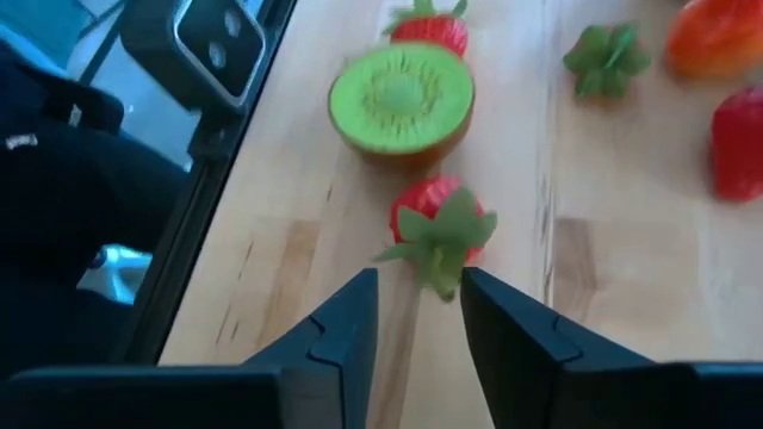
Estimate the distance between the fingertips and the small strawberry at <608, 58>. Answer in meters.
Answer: Approx. 0.109 meters.
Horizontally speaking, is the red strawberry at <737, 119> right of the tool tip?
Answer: Yes.
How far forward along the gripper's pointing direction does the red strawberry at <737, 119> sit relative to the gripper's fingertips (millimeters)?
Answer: Approx. 26 millimeters.
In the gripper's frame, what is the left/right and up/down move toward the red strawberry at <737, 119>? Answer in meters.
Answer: 0.098 meters right and 0.042 meters up.
